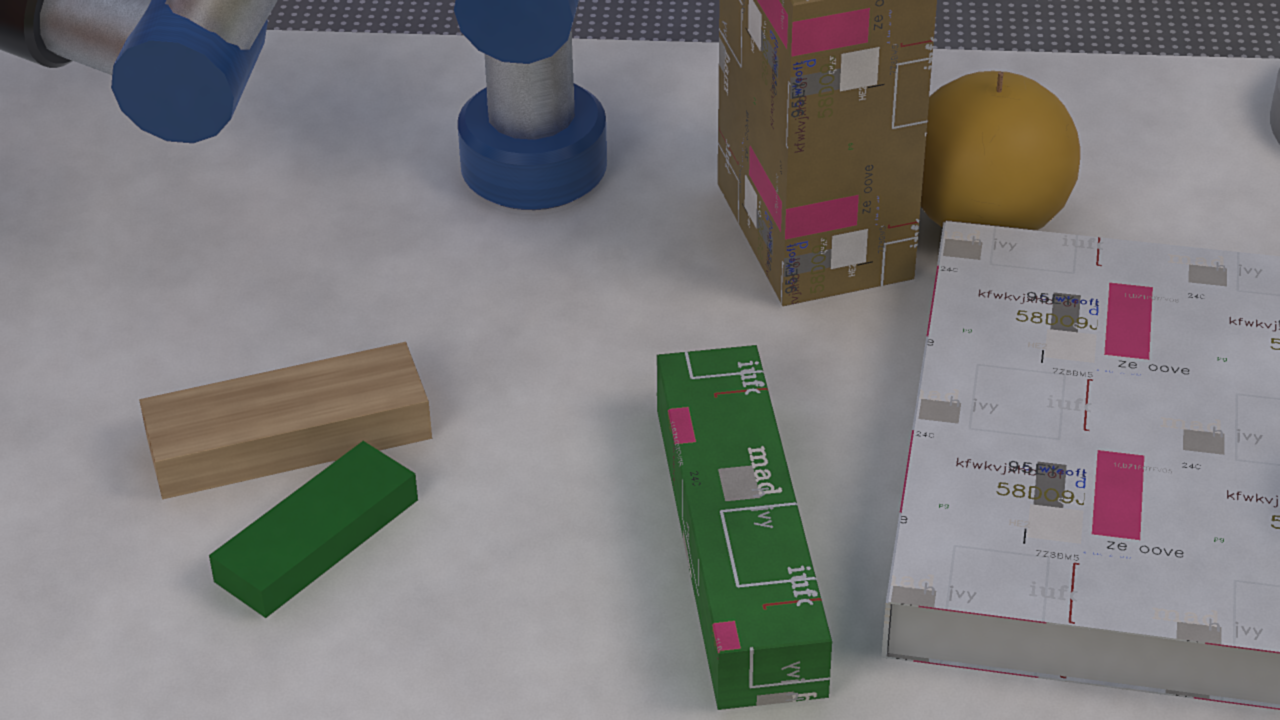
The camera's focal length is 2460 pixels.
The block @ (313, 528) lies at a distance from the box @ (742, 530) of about 7.1 in.
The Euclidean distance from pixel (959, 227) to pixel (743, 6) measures 5.7 in.
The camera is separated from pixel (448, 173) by 48.9 in.
